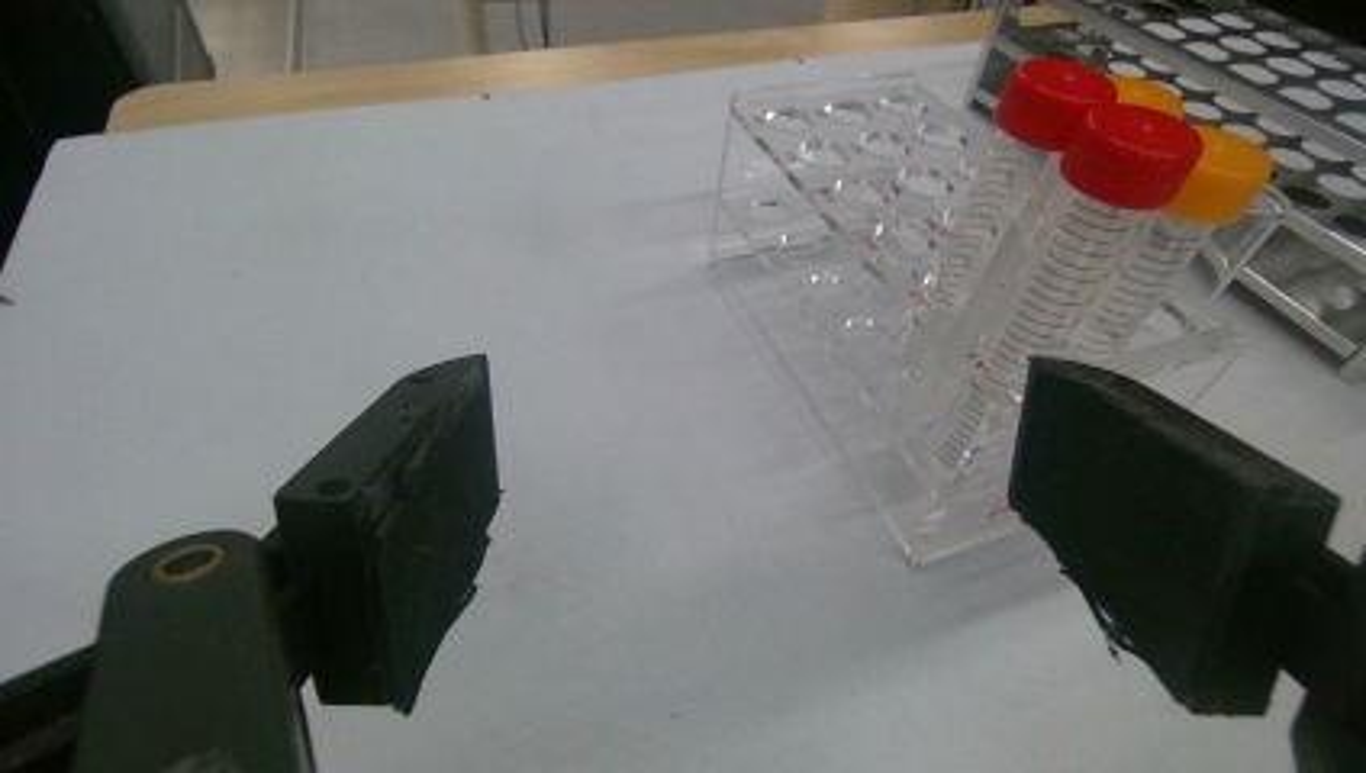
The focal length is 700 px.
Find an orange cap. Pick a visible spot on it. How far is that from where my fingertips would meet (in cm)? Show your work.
Where the fingertips would meet: pixel (745, 399), depth ~ 11.2 cm
Orange cap: pixel (1232, 172), depth ~ 13.1 cm
Forward = object depth - fingertip depth = 13.1 - 11.2 = 1.9 cm
Right of the fingertips ~ 9.4 cm
Down from the fingertips ~ -4.2 cm
Straight-line distance = sqrt(forward**2 + right**2 + down**2) = sqrt(1.9**2 + 9.4**2 + (-4.2)**2) = 10.5 cm
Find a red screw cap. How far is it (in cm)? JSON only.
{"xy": [1055, 88], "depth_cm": 13.6}
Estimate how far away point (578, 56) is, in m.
0.479
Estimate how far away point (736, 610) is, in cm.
19.2
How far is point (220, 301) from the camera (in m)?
0.262
